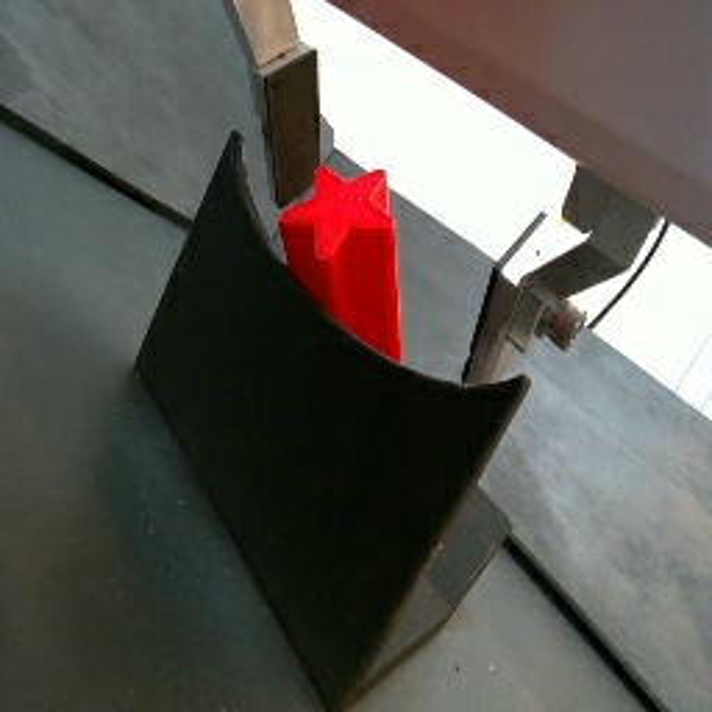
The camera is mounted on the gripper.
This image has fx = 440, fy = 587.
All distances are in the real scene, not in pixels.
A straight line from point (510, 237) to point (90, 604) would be 55.1 cm long.
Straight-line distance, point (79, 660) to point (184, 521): 4.4 cm.
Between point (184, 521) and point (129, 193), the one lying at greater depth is point (129, 193).
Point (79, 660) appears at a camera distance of 7.6 cm.
